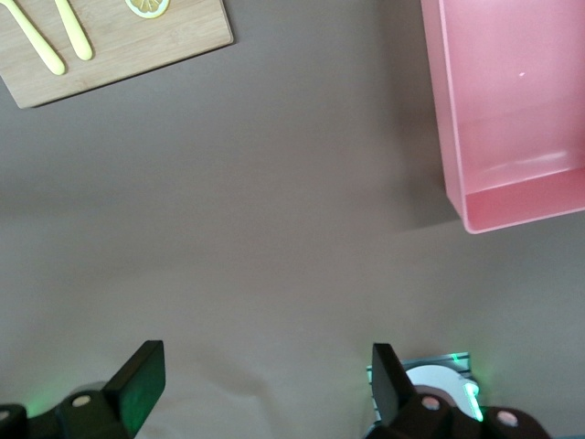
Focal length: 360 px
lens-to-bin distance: 47.9 centimetres
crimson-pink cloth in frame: NO
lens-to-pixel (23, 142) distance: 54.3 centimetres
